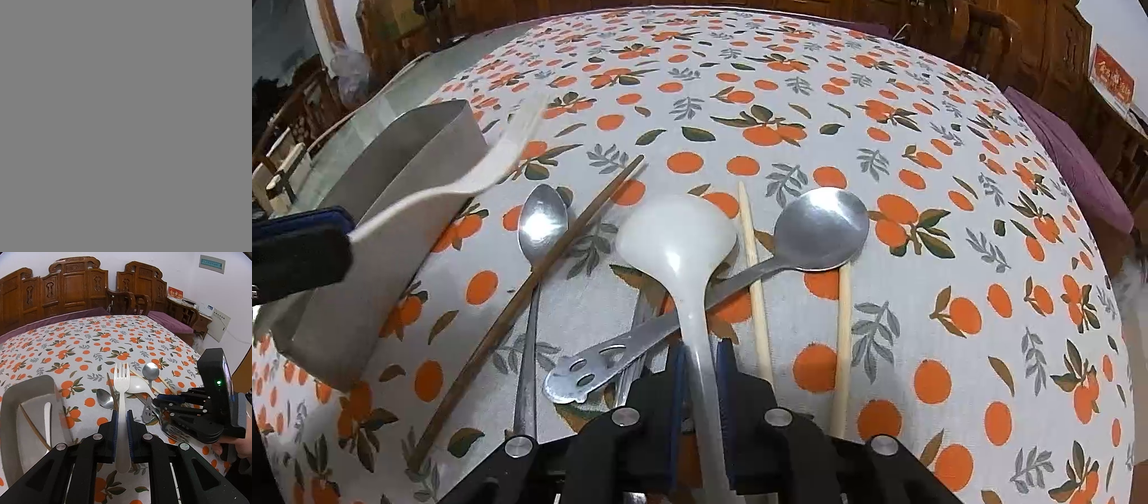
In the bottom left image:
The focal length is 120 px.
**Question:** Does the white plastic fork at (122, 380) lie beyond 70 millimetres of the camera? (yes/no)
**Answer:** yes

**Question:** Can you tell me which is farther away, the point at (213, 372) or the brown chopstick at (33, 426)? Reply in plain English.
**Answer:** The brown chopstick at (33, 426) lies farther out.

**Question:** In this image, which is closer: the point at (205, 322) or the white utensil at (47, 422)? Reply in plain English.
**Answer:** The white utensil at (47, 422) is nearer the lens.

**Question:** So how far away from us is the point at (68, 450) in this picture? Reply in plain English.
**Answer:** Approximately 61 millimetres.

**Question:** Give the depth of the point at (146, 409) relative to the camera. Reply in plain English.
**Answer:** The depth is 229 millimetres.

